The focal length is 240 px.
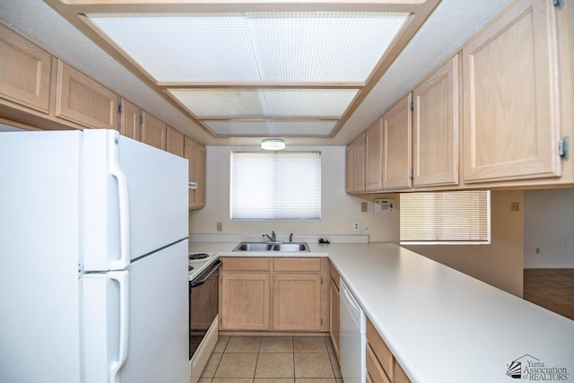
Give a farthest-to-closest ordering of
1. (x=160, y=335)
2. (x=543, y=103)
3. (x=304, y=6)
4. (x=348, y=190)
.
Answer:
(x=348, y=190), (x=160, y=335), (x=304, y=6), (x=543, y=103)

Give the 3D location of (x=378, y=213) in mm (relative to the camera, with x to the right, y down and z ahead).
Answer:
(1183, 289, 3105)

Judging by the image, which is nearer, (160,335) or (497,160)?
(497,160)

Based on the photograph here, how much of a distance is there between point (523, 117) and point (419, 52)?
556 millimetres

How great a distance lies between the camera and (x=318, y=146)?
3164 mm

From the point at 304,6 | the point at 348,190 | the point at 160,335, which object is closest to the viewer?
the point at 304,6

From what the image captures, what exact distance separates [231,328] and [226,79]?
2.37 meters

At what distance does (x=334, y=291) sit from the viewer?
2.29m

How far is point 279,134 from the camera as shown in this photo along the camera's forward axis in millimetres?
2512

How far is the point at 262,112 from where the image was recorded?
1.85 m

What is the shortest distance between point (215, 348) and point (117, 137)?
2.26 m

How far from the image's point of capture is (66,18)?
34.6 inches

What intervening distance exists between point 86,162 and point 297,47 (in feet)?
3.12

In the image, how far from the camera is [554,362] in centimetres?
83

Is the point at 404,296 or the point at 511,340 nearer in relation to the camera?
the point at 511,340

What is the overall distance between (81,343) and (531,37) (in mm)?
1795

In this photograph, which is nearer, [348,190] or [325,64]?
[325,64]

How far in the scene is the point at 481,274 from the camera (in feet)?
11.3

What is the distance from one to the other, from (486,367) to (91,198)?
1.49 m

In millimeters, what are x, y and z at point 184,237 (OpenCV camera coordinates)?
(-656, 292, 1542)

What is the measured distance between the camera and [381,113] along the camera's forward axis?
188 centimetres

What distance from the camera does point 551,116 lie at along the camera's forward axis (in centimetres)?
65

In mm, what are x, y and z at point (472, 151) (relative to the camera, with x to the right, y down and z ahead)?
(728, -159, 948)
